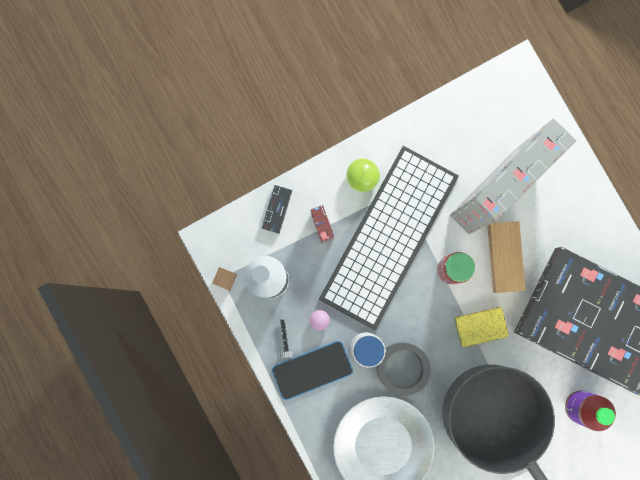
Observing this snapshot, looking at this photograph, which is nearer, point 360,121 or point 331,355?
point 331,355

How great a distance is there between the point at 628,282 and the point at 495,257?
0.864 feet

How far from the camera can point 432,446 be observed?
5.926 ft

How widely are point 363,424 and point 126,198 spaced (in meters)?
1.095

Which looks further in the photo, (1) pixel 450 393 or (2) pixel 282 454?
(2) pixel 282 454

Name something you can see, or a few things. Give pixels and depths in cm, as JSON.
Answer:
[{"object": "keyboard", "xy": [388, 237], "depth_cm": 184.7}, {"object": "phone", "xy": [312, 370], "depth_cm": 183.3}]

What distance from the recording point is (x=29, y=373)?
254.2 cm

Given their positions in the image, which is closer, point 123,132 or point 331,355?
point 331,355

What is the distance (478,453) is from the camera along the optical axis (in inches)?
71.84

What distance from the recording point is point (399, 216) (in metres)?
1.847

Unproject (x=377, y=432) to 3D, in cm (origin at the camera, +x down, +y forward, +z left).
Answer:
(38.5, 182.8, -11.5)

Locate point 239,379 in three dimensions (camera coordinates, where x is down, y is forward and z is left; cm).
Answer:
(38.8, 254.0, 22.4)

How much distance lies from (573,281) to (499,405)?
288 mm

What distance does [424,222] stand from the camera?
1846mm

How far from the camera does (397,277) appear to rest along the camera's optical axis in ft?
6.029

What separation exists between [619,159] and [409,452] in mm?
1204

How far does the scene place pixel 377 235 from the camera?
6.050ft

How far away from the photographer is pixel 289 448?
252.6cm
